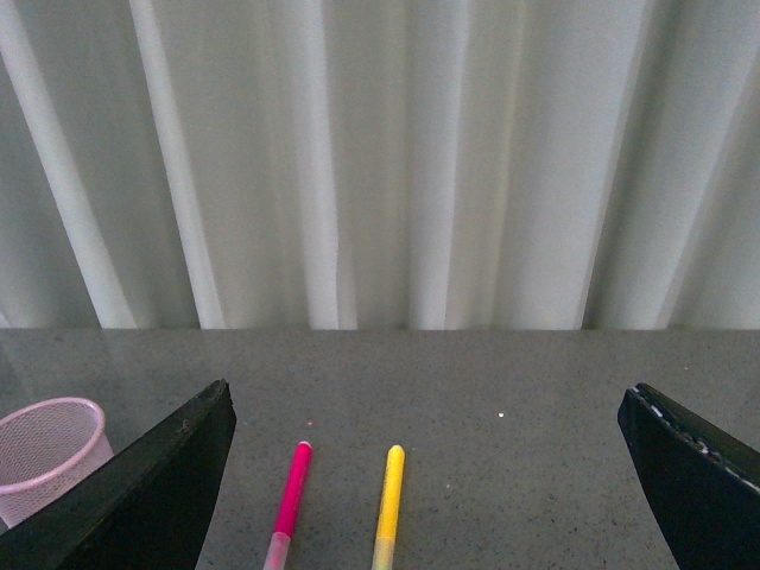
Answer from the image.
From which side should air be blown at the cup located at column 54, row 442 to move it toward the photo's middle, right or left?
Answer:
Left
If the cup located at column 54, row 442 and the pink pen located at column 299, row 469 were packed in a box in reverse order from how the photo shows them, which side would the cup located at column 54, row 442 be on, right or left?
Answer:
Right
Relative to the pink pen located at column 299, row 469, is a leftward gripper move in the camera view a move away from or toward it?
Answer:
Toward
